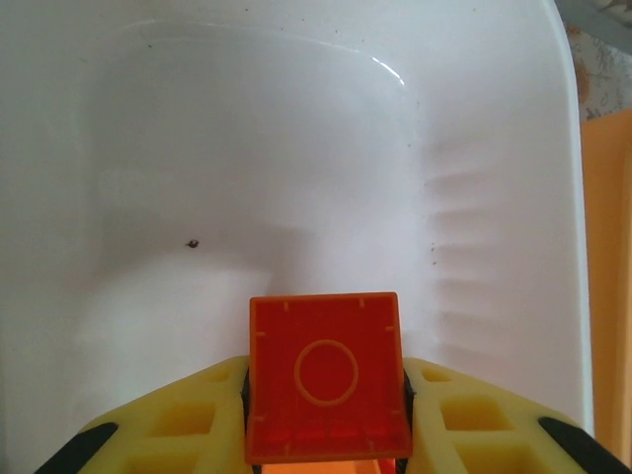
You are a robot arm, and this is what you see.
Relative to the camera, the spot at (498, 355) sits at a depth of 14.6 centimeters.
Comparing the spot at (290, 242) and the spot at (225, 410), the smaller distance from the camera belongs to the spot at (225, 410).
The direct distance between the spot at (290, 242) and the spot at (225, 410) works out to 8.4 centimeters.
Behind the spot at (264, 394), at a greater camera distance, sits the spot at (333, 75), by 8.2 centimeters.
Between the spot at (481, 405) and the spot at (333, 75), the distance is 12.8 centimeters.
